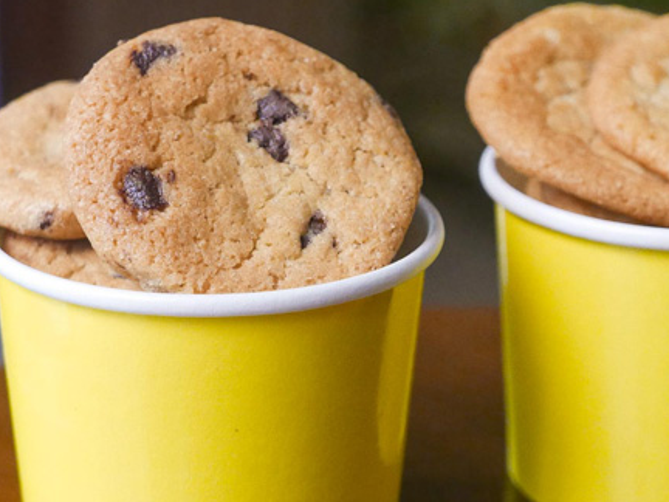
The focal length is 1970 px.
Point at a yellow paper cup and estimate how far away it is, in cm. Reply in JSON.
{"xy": [212, 436], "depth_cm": 40.9}
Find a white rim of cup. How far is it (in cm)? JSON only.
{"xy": [225, 302], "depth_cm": 39.4}
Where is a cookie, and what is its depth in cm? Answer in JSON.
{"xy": [236, 161], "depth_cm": 41.9}
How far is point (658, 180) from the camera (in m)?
0.445
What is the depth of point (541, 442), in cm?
48.1
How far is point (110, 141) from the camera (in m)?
0.400
